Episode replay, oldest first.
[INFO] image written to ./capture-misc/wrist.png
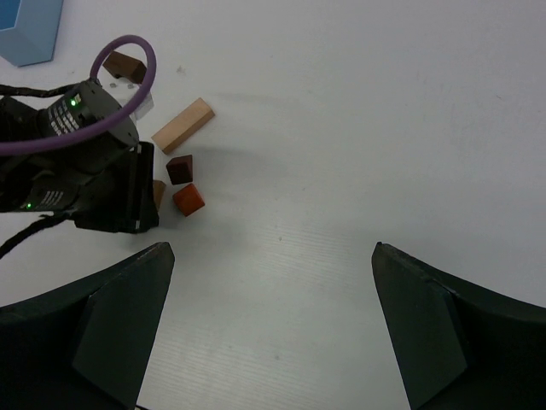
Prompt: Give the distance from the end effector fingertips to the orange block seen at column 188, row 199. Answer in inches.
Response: 11.5

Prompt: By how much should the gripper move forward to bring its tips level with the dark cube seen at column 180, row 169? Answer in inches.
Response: 9.3

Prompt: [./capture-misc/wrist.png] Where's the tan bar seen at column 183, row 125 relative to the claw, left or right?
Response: left

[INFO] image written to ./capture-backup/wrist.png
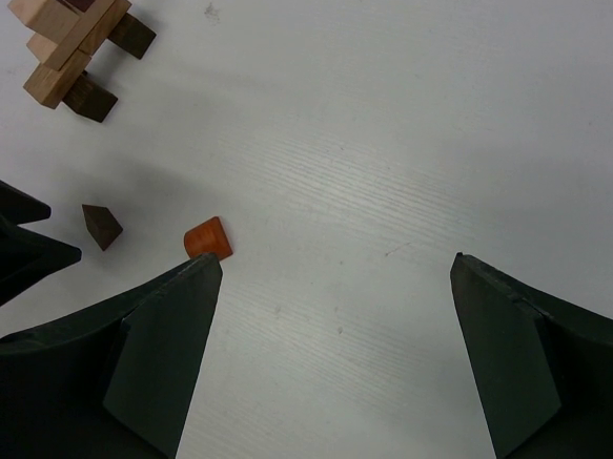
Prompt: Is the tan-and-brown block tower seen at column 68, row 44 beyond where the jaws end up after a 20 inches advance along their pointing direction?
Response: No.

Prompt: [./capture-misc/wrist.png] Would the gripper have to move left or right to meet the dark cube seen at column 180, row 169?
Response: left

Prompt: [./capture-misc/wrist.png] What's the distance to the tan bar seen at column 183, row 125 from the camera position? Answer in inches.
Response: 18.0

